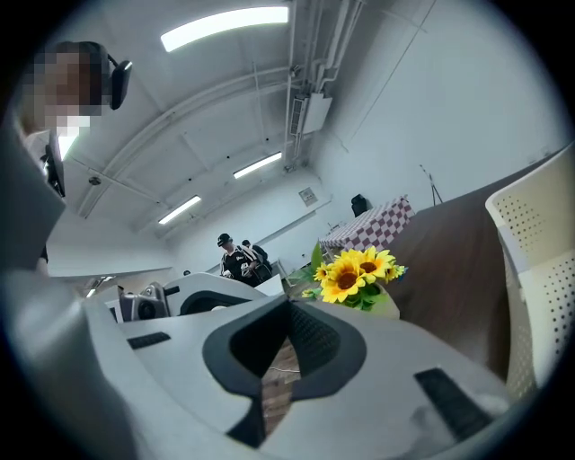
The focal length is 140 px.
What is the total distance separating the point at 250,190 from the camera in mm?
3961

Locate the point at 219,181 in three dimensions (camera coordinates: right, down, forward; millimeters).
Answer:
(-1757, -1210, 3172)

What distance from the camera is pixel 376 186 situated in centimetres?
233.7

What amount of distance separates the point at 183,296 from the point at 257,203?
13.219 ft

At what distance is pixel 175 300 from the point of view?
9.6 centimetres

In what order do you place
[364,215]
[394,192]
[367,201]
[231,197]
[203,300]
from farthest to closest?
[231,197]
[367,201]
[394,192]
[364,215]
[203,300]

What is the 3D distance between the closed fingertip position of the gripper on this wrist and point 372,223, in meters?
1.31

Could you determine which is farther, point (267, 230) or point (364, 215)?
point (267, 230)

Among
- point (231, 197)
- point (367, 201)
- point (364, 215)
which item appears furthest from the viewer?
point (231, 197)

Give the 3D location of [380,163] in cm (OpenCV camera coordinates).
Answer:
(162.1, -114.5, 198.8)

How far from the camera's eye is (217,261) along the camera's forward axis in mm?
3694

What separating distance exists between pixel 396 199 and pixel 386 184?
1111 millimetres

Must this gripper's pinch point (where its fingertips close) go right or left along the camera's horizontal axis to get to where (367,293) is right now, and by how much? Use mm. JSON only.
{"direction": "right", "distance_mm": 123}

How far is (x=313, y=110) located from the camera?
1926 millimetres

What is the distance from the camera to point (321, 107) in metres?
1.90

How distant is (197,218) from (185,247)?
3.226 feet

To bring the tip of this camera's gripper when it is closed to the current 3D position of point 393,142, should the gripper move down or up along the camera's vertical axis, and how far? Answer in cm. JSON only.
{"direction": "up", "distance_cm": 136.9}

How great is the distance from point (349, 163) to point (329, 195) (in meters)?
1.55

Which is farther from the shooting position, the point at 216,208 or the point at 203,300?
the point at 216,208

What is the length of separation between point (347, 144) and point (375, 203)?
138.0cm

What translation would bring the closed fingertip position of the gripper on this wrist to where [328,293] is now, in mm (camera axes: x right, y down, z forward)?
(70, 48, 91)

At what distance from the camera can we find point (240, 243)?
3.81 metres

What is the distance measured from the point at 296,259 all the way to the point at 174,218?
12.204ft

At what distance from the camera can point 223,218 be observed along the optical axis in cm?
380.8

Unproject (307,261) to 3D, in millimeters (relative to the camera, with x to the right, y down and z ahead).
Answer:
(589, 994, 4019)

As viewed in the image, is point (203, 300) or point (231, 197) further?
point (231, 197)

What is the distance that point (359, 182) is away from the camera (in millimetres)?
2708
